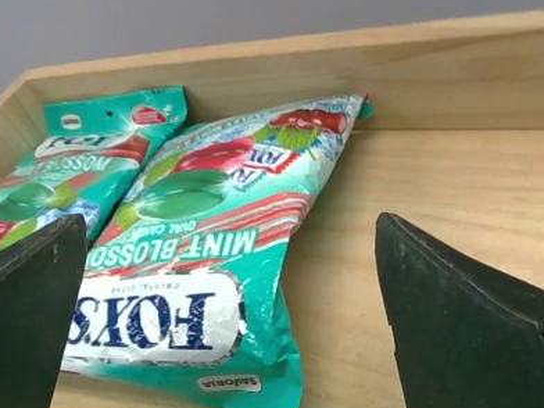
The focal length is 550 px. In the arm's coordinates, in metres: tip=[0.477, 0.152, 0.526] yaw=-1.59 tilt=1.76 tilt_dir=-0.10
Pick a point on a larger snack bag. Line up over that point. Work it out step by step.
Larger snack bag: at (182, 314)
Going straight down, the gripper lands at: (286, 319)
Error right in the image ≈ -0.037 m
Error up in the image ≈ 0.010 m
Image right, in the arm's axes = (cos(yaw), sin(yaw)) = (cos(-1.59), sin(-1.59)) = (-0.019, -1.000)
Image up, in the arm's axes = (-sin(yaw), cos(yaw)) = (1.000, -0.019)
Move = error right × image right + error up × image up = -0.037 × (-0.019, -1.000) + 0.010 × (1.000, -0.019) = (0.011, 0.037) m
New position = tip + move = (0.477, 0.152) + (0.011, 0.037) = (0.488, 0.189) m
Length of the move = √(0.011² + 0.037²) = 0.039 m
Lined up before moving (within 0.02 m)? 0.039 ≥ 0.02, so no
